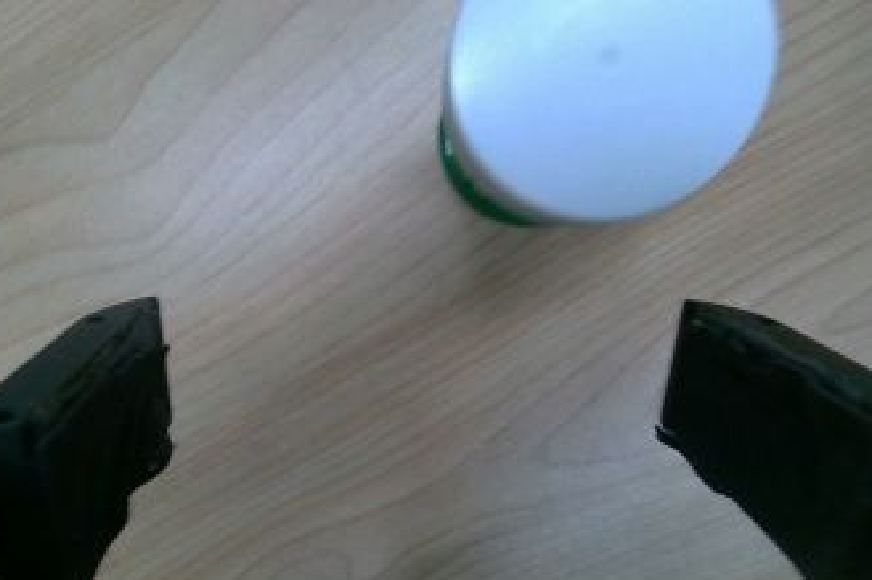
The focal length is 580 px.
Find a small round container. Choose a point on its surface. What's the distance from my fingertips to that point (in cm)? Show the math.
Where the fingertips would meet: at (406, 356), depth ≈ 11.4 cm
Small round container: at (605, 91), depth ≈ 7.2 cm
Forward = object depth - fingertip depth = 7.2 - 11.4 = -4.2 cm
Right of the fingertips ≈ 2.2 cm
Down from the fingertips ≈ -3.6 cm
Distance = √(forward² + right² + down²) = √((-4.2)² + 2.2² + (-3.6)²) = 6.0 cm
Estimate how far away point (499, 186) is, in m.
0.076
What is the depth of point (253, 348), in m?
0.139
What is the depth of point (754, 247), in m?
0.122
